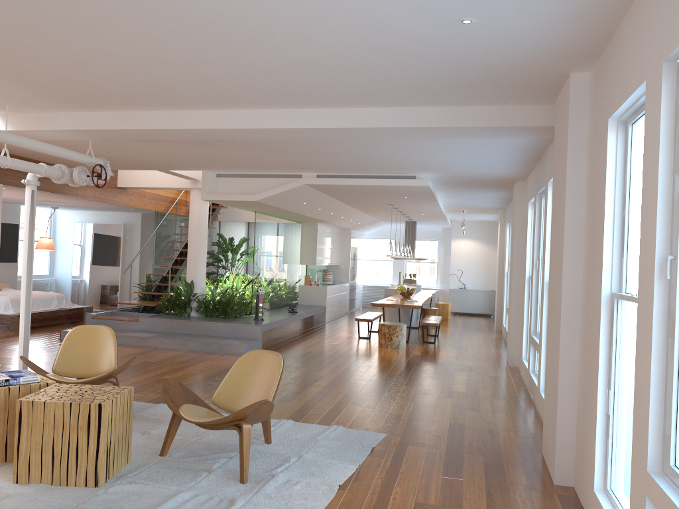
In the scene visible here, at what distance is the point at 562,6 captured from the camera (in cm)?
299

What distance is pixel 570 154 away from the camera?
3.99 meters

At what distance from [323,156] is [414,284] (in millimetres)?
8610

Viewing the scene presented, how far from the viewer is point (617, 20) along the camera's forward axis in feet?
10.3

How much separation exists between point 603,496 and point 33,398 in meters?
3.43

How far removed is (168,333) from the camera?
9.47 metres

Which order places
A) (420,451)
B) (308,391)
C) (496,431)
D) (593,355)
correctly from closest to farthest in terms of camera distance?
(593,355) → (420,451) → (496,431) → (308,391)

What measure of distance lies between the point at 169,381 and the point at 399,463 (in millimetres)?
1779

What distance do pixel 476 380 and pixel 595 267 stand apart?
4.20 metres

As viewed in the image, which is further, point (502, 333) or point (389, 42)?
point (502, 333)

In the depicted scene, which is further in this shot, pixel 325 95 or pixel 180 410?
pixel 325 95

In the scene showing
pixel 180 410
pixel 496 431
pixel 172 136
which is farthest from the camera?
pixel 172 136

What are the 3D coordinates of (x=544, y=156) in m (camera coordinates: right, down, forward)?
(2.23, -1.08, 6.42)

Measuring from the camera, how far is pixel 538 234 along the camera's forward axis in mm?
7017

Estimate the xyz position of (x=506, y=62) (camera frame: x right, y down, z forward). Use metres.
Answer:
(1.09, -1.26, 3.85)

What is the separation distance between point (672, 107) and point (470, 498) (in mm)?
2544

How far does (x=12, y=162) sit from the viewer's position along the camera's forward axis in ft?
18.5

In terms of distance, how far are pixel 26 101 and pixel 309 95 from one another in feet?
8.85

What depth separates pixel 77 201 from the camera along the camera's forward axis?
36.6 feet

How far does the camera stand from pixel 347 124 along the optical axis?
519 cm

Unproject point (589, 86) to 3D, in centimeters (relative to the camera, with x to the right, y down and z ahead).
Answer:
(169, -114, 397)

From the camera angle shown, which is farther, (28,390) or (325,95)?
(325,95)

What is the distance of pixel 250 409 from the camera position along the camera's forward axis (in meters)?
3.80
